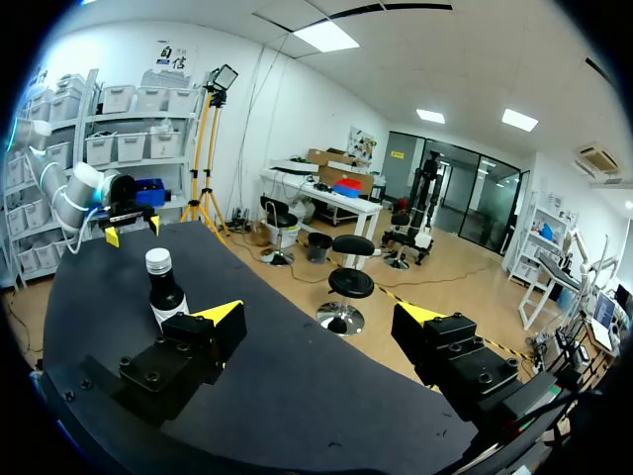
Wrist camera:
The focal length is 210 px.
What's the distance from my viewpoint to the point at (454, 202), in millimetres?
Estimated at 4288 millimetres.
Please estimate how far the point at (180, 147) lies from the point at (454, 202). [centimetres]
Roughly 536.7 centimetres in a straight line.
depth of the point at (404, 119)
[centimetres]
It's roughly 420.7 centimetres from the lens.
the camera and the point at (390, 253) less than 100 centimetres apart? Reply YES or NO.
NO.
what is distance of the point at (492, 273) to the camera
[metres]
About 2.660 metres.
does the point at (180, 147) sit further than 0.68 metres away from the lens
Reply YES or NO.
YES.
